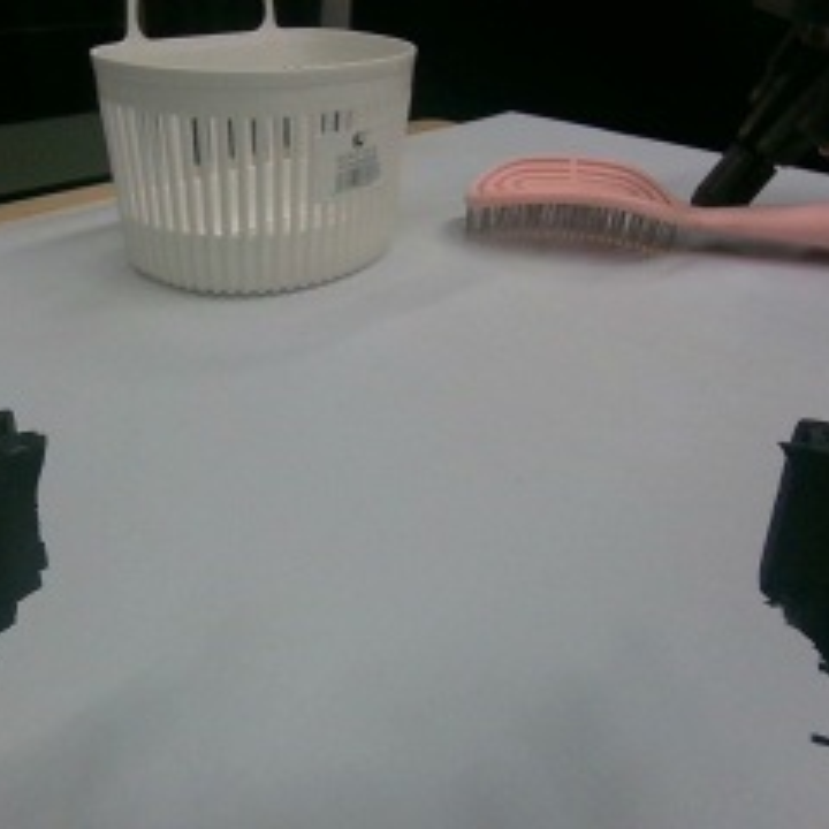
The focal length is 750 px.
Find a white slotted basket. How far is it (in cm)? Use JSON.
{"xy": [257, 157], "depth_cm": 32.2}
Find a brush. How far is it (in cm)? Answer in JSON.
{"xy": [630, 212], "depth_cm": 41.0}
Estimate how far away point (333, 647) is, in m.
0.188
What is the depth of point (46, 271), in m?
0.386
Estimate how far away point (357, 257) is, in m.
0.380
